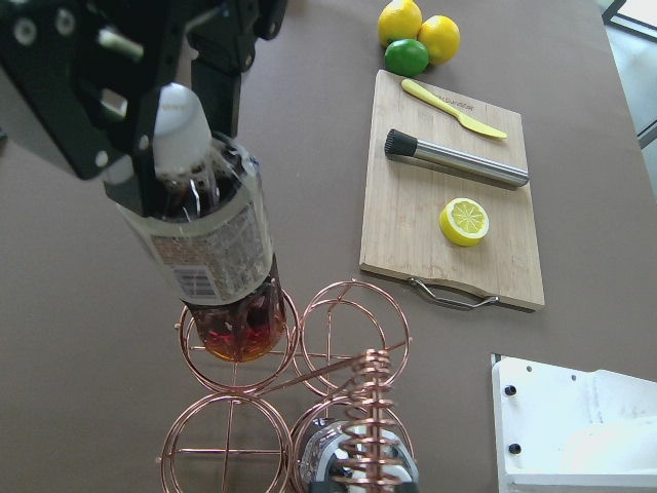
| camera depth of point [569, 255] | 65.9 centimetres |
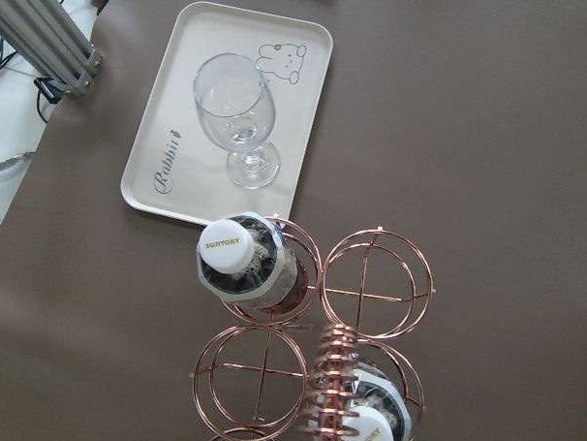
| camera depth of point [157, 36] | 64.0 centimetres |
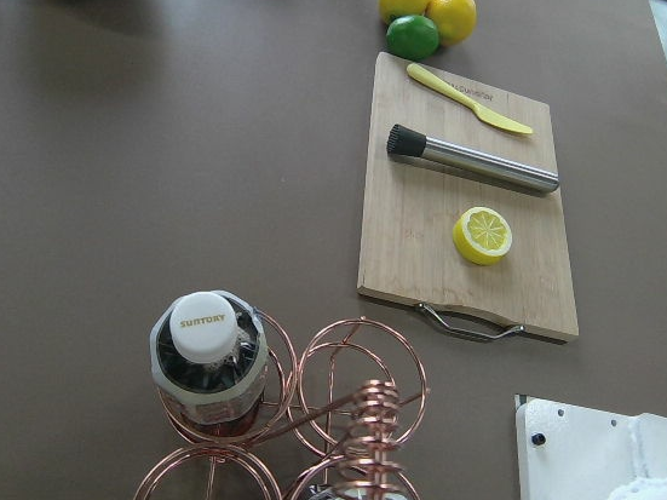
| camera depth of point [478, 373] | 54.5 centimetres |
